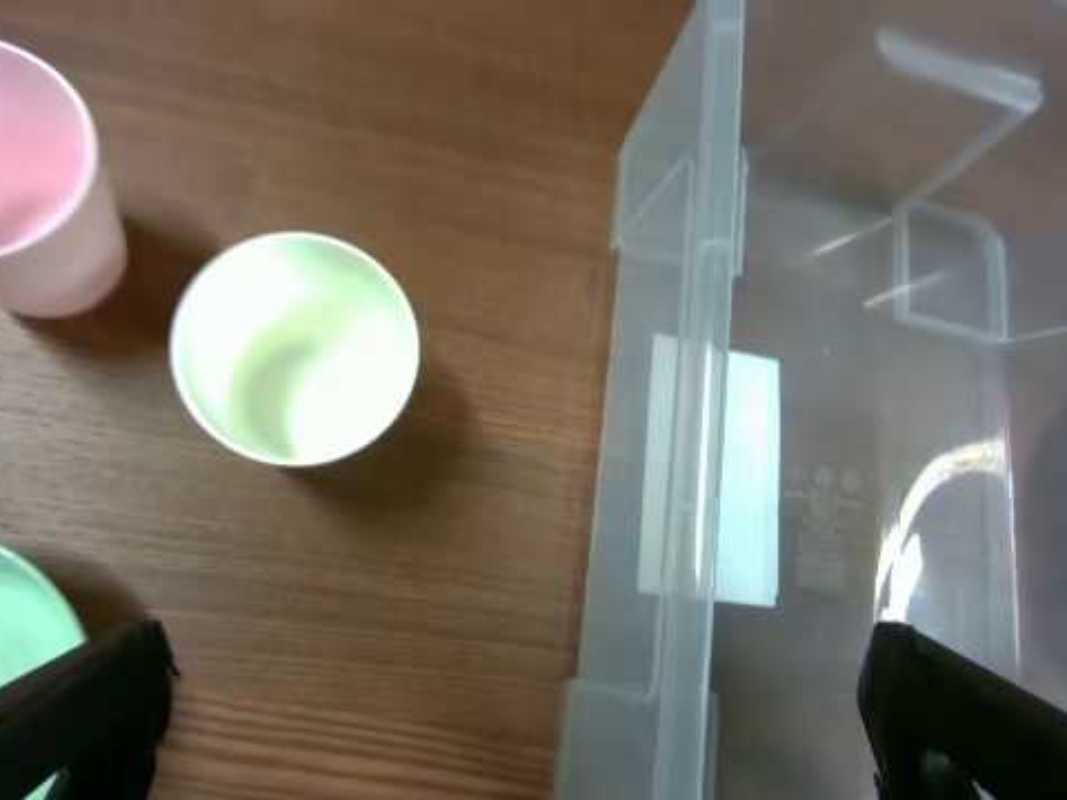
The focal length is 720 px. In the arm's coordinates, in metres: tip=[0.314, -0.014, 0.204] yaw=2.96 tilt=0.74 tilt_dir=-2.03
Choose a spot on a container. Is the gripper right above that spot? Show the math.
Container: pixel (914, 436)
Spot straight below the gripper: (386, 608)
Gap right in the picture: about 0.271 m
Gap up in the picture: about 0.087 m
Picture right, in the arm's axes = (cos(yaw), sin(yaw)) = (cos(2.96), sin(2.96)) = (-0.984, 0.181)
Picture up, in the arm's axes = (-sin(yaw), cos(yaw)) = (-0.181, -0.984)
Move = gap right * picture right + gap up * picture up = 0.271 * (-0.984, 0.181) + 0.087 * (-0.181, -0.984) = (-0.282, -0.037) m
New position = tip + move = (0.314, -0.014) + (-0.282, -0.037) = (0.032, -0.051) m
Length of the move = sqrt((-0.282)^2 + (-0.037)^2) = 0.284 m
Lined up (within 0.02 m)? 0.284 >= 0.02, so no
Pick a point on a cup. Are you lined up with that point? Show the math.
Cup: pixel (292, 323)
Spot straight below the gripper: (386, 608)
Gap right in the picture: about -0.045 m
Gap up in the picture: about 0.113 m
Picture right, in the arm's axes = (cos(yaw), sin(yaw)) = (cos(2.96), sin(2.96)) = (-0.984, 0.181)
Picture up, in the arm's axes = (-sin(yaw), cos(yaw)) = (-0.181, -0.984)
Move = gap right * picture right + gap up * picture up = -0.045 * (-0.984, 0.181) + 0.113 * (-0.181, -0.984) = (0.024, -0.119) m
New position = tip + move = (0.314, -0.014) + (0.024, -0.119) = (0.338, -0.133) m
Length of the move = sqrt(0.024^2 + (-0.119)^2) = 0.121 m
Lined up (within 0.02 m)? 0.121 >= 0.02, so no
